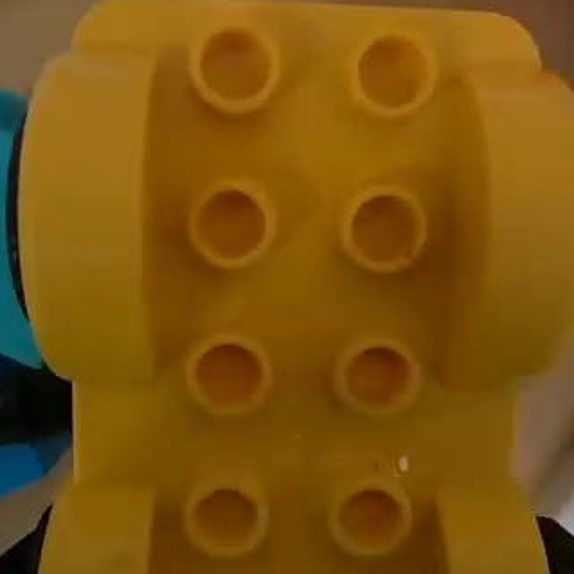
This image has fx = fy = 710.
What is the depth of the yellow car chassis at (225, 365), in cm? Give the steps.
True span: about 5.0 cm
Opposite edges: (49, 365), (546, 365)
Apparent span = 546 - 49 = 497 px
Depth = focal length * true span / apparent span = 710 * 5.0 / 497 = 7.1 cm
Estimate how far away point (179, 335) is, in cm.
7.3
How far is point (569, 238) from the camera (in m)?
0.065
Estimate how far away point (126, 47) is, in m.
0.071
